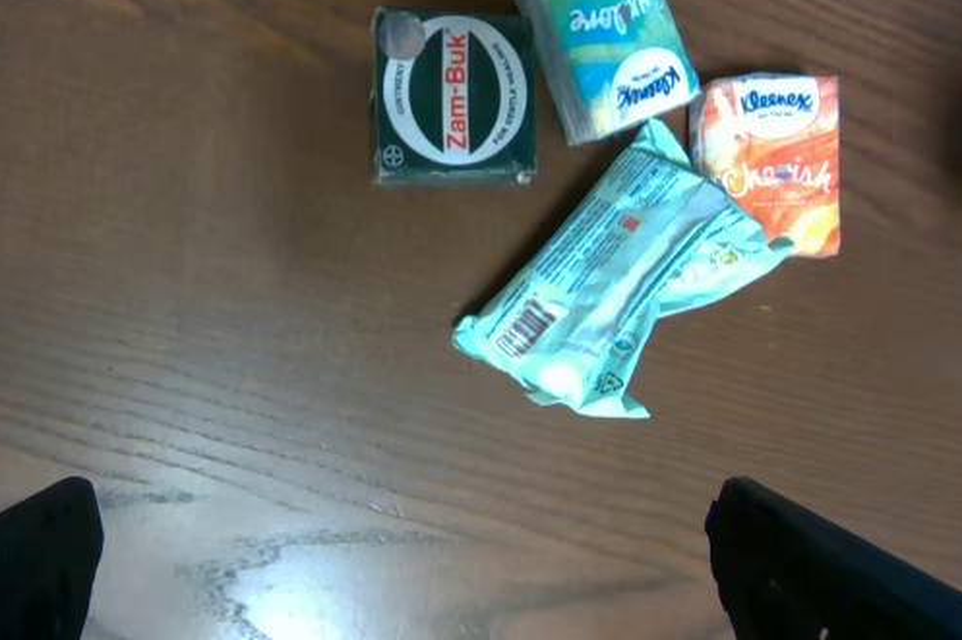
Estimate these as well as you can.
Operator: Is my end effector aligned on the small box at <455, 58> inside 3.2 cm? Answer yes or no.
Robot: no
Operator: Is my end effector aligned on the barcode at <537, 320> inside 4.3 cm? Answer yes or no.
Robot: no
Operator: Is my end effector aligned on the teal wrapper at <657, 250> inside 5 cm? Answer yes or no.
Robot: no
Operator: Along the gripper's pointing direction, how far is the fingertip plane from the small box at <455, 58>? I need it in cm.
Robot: approx. 18.2 cm
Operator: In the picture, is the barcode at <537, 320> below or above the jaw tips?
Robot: above
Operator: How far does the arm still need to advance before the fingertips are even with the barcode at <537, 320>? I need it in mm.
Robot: approx. 144 mm
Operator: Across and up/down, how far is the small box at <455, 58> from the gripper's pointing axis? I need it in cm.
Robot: right 2.0 cm, up 4.7 cm
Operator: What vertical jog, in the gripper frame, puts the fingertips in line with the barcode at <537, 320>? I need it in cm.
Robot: down 4.4 cm
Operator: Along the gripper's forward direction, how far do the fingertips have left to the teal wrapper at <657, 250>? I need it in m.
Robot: approx. 0.153 m
